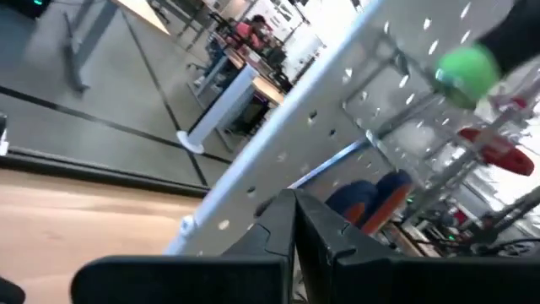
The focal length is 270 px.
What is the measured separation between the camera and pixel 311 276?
7.9 cm

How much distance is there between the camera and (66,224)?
1.102 feet

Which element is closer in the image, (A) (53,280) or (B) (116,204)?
(A) (53,280)

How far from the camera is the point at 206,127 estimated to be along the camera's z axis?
2748 mm

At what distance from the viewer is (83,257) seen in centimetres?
32.1

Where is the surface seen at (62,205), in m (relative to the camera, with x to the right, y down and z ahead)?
(-0.272, 0.067, 0.351)

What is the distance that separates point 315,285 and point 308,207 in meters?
0.023

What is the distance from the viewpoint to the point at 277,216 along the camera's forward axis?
7.9cm

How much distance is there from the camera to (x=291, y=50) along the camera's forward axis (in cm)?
383.6

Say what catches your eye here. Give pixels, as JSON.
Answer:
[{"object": "board", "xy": [338, 110]}]

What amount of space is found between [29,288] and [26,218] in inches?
3.36

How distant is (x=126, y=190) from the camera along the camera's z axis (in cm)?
45.2

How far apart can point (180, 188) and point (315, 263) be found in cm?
51.1

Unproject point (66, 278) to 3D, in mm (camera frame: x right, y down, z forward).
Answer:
(-222, 134, 292)

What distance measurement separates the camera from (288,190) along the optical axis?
10.5cm

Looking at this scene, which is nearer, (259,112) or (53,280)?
(53,280)

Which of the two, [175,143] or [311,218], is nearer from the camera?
[311,218]

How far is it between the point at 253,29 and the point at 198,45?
81.8 cm
